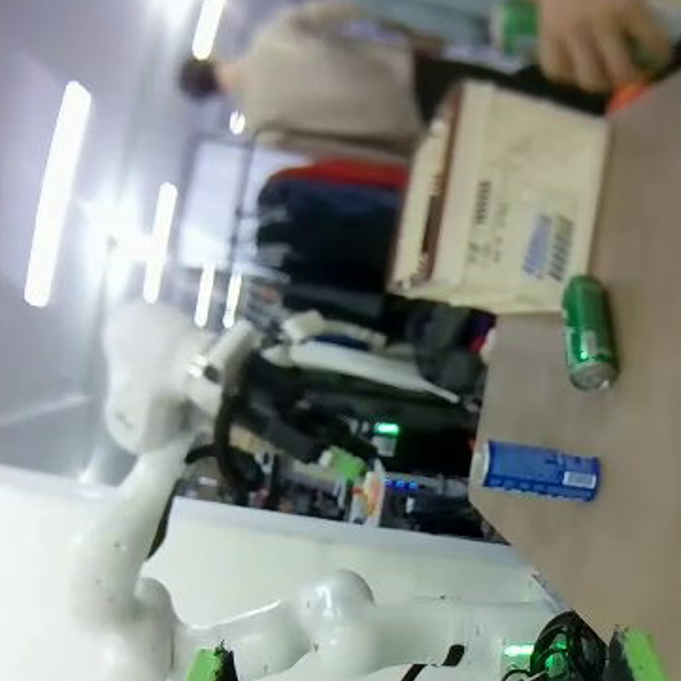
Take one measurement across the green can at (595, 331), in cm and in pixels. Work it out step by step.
True size ≈ 5.1 cm
Opposite edges: (565, 334), (612, 330)
Size in the image = √((612 − 565)² + (334 − 330)²) = 47 px
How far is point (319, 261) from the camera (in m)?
2.035
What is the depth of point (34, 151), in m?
2.556
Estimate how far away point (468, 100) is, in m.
0.749
